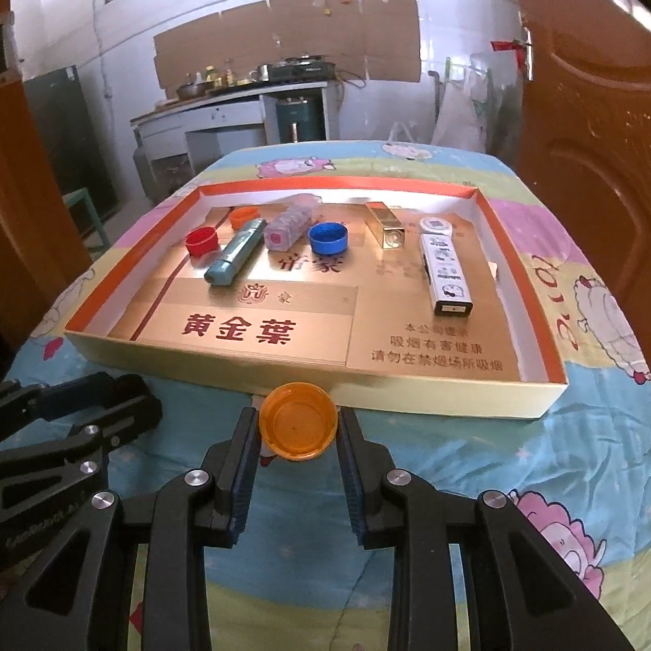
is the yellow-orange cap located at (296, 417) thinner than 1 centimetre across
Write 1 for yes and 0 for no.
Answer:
0
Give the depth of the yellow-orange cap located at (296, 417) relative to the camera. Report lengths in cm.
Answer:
approximately 12.0 centimetres
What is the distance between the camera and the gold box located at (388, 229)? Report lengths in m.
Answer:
approximately 0.227 metres
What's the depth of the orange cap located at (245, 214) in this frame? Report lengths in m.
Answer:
approximately 0.297 metres
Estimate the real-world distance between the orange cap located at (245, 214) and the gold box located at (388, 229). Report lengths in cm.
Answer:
approximately 14.6 centimetres
